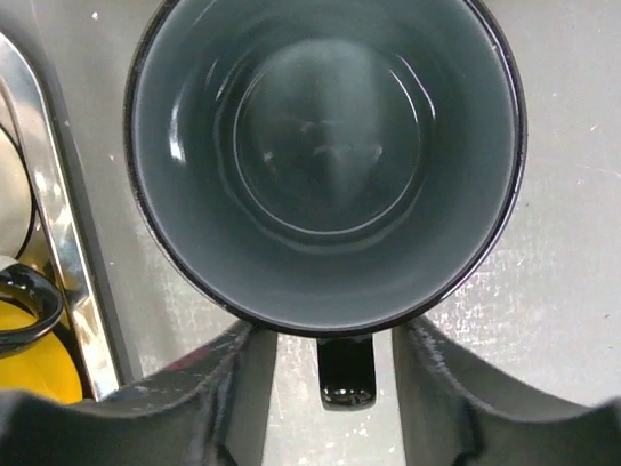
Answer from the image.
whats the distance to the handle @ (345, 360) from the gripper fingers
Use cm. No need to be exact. Something like 3 centimeters.
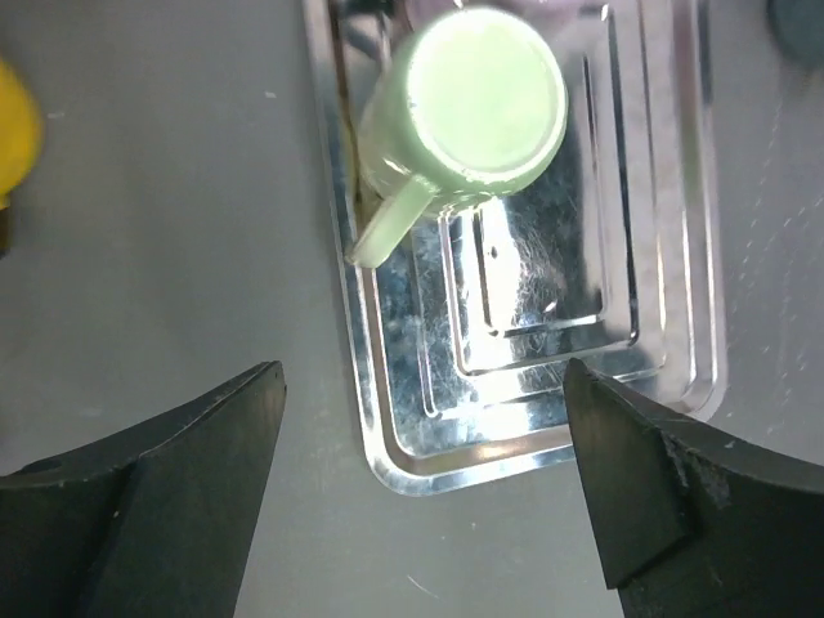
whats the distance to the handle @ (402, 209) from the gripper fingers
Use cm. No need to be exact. Something like 10 centimeters.
